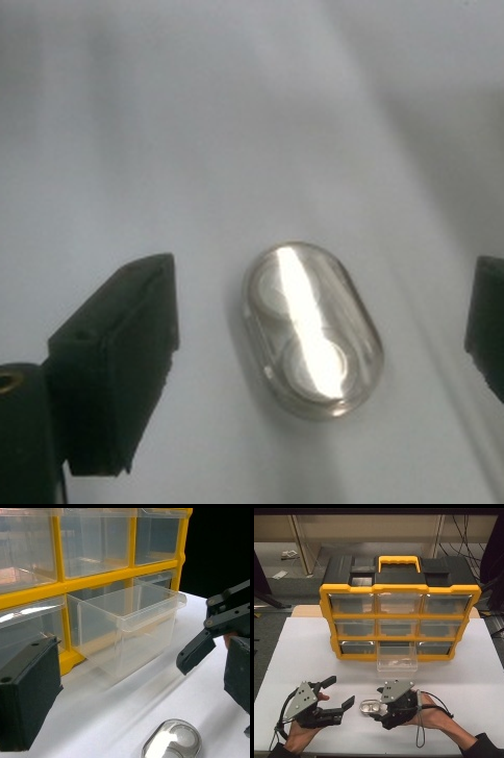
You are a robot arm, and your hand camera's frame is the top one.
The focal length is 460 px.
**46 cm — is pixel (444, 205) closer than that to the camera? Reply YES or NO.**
YES

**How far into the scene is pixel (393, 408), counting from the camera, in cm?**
Approximately 16 cm

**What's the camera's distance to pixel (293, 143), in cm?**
Approximately 22 cm

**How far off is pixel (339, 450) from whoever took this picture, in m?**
Approximately 0.15 m

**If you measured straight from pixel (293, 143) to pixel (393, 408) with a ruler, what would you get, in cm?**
Approximately 13 cm

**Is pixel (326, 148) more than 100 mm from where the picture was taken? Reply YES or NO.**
YES

